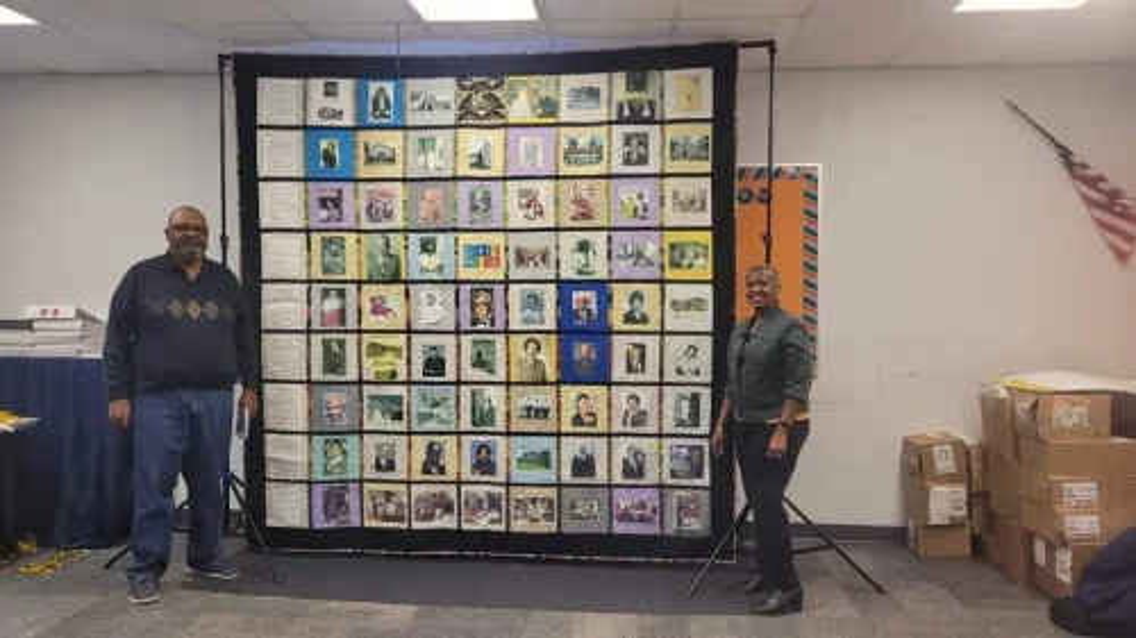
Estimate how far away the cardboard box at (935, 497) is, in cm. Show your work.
Edges: (902, 497), (969, 508)
True span ≈ 32.7 cm
Span in the image = sqrt((969 - 902)^2 + (508 - 497)^2) = 68 px
Focal length ≈ 860 px
Depth = focal length * true span / span in the image = 860 * 32.7 / 68 = 413.6 cm
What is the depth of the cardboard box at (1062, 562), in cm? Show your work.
Edges: (1031, 544), (1103, 544)
True span ≈ 30.2 cm
Span in the image = 1103 - 1031 = 72 px
Depth = focal length * true span / span in the image = 860 * 30.2 / 72 = 360.7 cm
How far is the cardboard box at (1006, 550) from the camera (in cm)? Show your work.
Edges: (991, 514), (1028, 587)
True span ≈ 37.3 cm
Span in the image = sqrt((1028 - 991)^2 + (587 - 514)^2) = 82 px
Depth = focal length * true span / span in the image = 860 * 37.3 / 82 = 391.2 cm
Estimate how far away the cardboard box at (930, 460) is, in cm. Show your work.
Edges: (900, 457), (967, 457)
True span ≈ 32.8 cm
Span in the image = 967 - 900 = 67 px
Depth = focal length * true span / span in the image = 860 * 32.8 / 67 = 421.0 cm
